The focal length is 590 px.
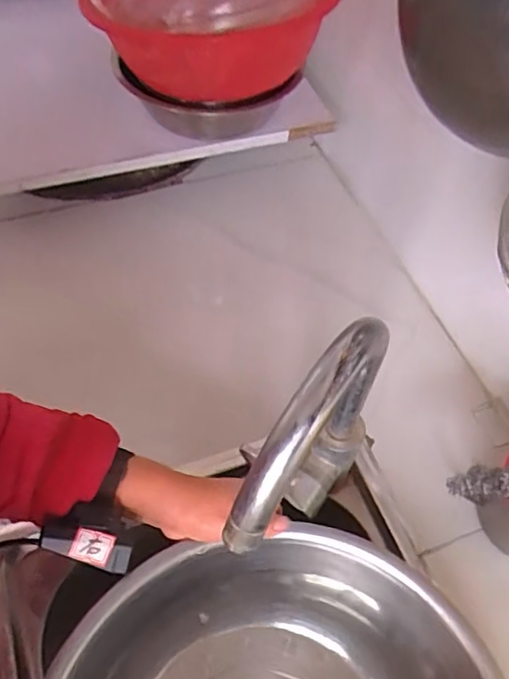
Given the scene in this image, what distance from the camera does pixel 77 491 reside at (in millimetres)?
443

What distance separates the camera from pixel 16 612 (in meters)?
0.52

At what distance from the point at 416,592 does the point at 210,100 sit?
0.54 meters

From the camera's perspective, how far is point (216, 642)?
1.741 feet

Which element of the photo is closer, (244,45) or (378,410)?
(244,45)

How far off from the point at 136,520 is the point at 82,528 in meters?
0.06

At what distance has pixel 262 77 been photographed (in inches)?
25.50

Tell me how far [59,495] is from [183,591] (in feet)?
0.47

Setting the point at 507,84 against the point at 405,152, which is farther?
the point at 405,152

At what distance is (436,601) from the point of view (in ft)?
1.55

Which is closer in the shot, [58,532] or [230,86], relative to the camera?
[58,532]

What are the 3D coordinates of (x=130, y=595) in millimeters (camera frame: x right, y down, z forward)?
(-96, 199, 448)

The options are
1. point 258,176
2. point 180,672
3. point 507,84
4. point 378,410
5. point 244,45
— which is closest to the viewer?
point 507,84

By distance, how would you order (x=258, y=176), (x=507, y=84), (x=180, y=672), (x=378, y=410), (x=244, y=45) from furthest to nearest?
1. (x=258, y=176)
2. (x=378, y=410)
3. (x=244, y=45)
4. (x=180, y=672)
5. (x=507, y=84)

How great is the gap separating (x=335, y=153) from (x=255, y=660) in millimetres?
658

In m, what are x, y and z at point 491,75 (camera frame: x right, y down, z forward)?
(0.165, -0.182, 0.419)

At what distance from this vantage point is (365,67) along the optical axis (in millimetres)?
673

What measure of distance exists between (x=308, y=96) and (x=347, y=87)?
67 millimetres

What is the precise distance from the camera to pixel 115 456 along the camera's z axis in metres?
0.46

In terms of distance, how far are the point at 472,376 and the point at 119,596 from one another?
1.502 ft

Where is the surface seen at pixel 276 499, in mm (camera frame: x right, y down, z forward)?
(12, 85, 310)

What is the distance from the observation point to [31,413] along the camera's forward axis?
460 mm

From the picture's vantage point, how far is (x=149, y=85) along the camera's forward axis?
66.8 cm
